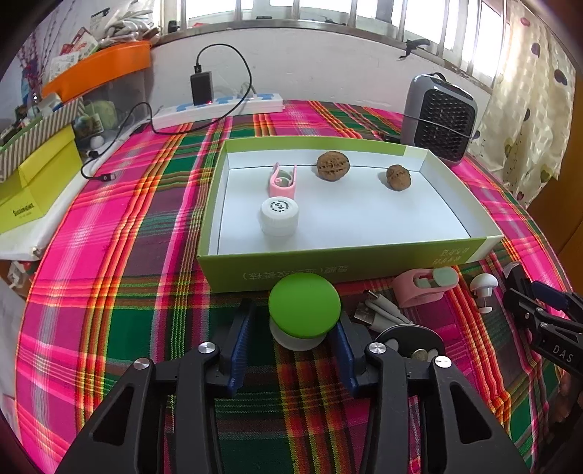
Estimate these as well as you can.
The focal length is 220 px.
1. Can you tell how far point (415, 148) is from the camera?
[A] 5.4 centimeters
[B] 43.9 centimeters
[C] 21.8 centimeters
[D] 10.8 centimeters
C
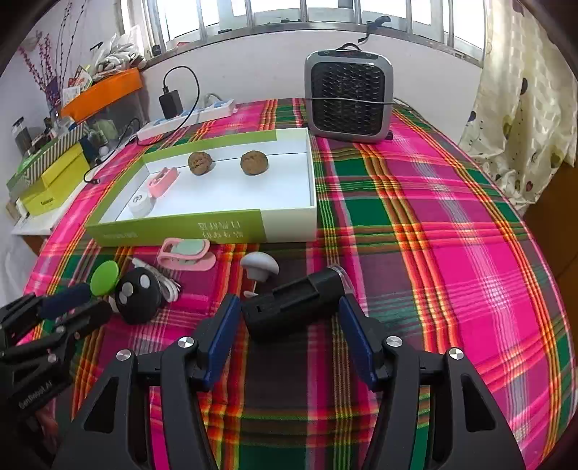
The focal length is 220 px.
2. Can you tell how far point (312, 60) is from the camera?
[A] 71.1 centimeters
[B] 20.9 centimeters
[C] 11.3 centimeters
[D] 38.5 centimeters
B
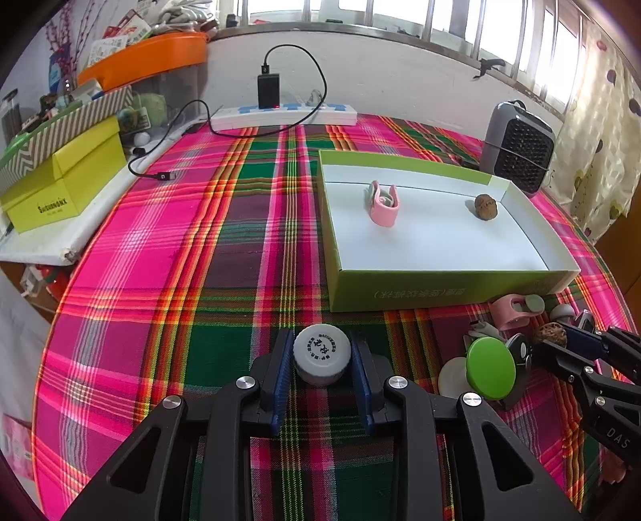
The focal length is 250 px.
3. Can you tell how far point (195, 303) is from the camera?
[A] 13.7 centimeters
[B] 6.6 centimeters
A
